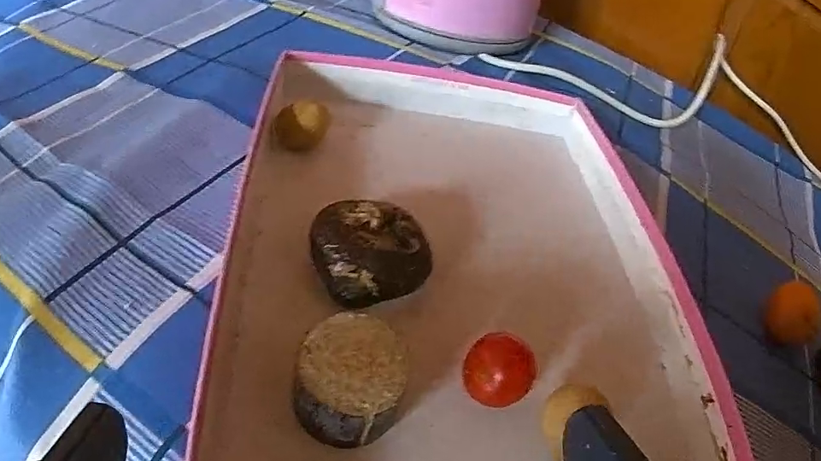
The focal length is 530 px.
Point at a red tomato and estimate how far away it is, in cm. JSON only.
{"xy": [501, 364], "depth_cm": 16.5}
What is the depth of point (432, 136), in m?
0.29
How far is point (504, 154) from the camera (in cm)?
29.0
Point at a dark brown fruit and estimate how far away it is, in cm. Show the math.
Pixel: (369, 252)
Edge pixels: (315, 264), (424, 233)
Size in the image = √((424 - 315)² + (264 - 233)²) = 113 px
Actual size ≈ 4.4 cm
Depth = focal length · actual size / size in the image = 530 · 4.4 / 113 = 20.6 cm
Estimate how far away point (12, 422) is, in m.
0.16
